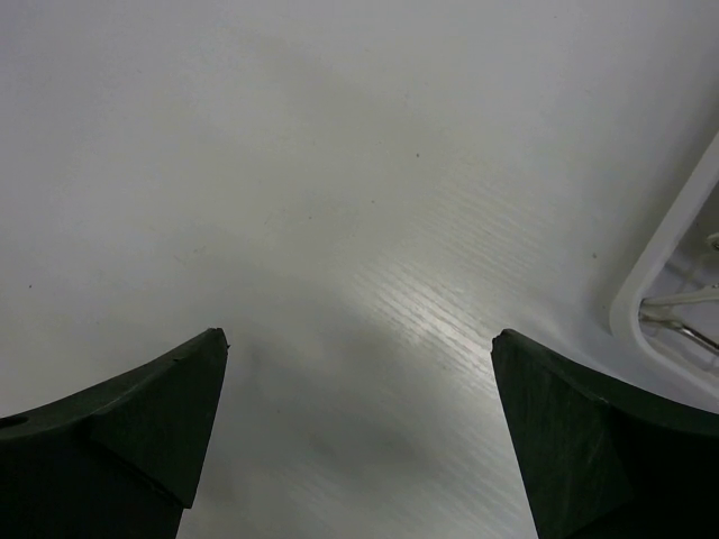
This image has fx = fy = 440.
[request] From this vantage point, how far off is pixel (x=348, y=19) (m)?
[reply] 0.246
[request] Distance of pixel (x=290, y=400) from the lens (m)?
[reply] 0.216
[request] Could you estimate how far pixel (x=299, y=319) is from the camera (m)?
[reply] 0.222
